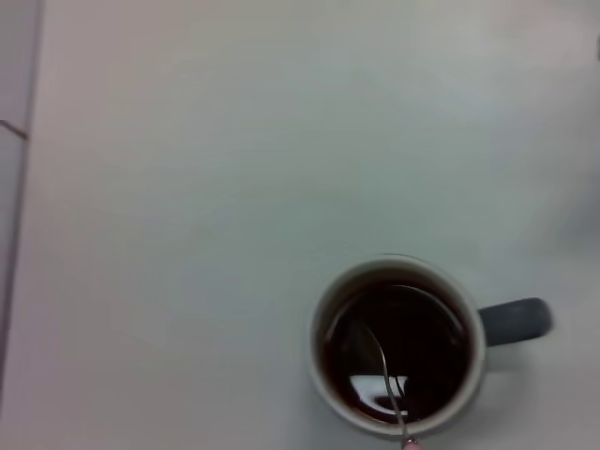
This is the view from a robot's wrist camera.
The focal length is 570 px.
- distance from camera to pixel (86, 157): 41.2 cm
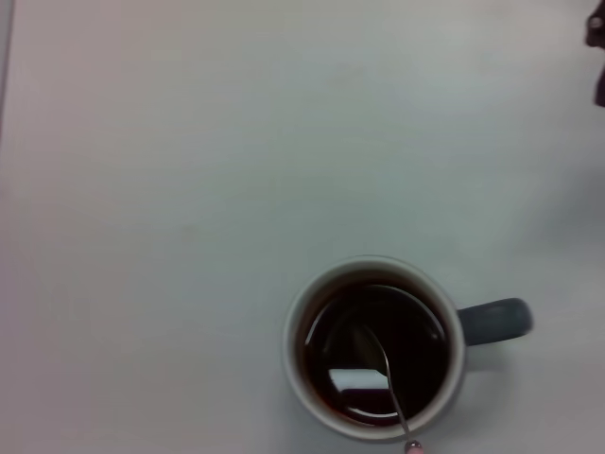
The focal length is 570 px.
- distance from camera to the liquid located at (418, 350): 30.8 cm
